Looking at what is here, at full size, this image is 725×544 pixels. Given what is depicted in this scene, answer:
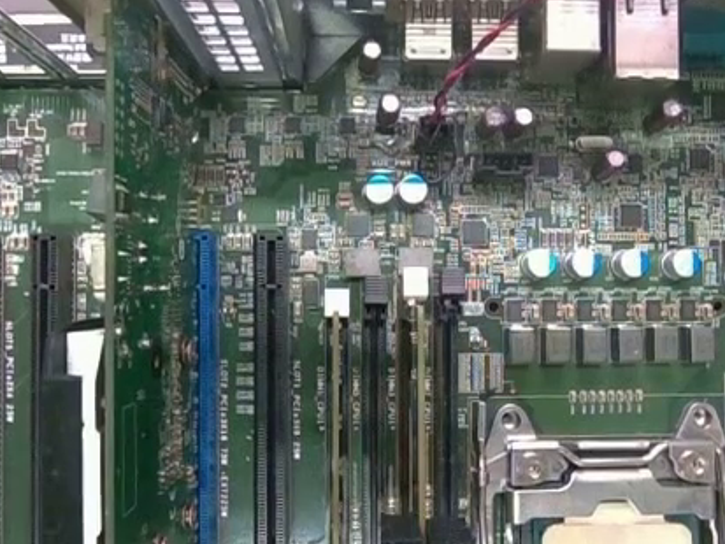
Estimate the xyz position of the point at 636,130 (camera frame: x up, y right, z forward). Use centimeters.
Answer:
(4.2, 8.1, 20.3)

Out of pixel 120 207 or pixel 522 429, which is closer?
pixel 120 207

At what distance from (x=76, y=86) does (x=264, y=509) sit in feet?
0.43

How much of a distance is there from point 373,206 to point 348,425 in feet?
0.20

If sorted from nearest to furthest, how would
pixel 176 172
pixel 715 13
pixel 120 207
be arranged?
pixel 120 207 → pixel 176 172 → pixel 715 13

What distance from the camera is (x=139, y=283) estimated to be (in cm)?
14.1

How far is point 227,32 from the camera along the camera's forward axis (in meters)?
0.16

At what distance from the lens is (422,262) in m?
0.20

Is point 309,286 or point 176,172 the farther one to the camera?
point 309,286

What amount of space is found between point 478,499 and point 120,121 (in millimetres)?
136

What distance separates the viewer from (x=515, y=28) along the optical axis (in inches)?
7.38

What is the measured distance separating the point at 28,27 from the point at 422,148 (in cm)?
10.4

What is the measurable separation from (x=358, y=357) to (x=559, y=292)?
61mm

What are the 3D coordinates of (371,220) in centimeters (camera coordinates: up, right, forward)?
(1.5, 0.3, 20.1)

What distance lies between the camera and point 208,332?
0.633 ft

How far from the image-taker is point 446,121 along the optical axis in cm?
18.4

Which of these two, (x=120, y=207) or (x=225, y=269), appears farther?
(x=225, y=269)

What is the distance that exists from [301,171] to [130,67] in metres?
0.07

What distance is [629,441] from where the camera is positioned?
19.5 cm

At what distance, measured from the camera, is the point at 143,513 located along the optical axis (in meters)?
0.14

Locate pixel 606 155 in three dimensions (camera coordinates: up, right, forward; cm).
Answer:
(3.3, 6.8, 19.3)

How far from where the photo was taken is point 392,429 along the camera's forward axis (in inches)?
7.74

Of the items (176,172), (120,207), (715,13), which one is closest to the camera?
(120,207)
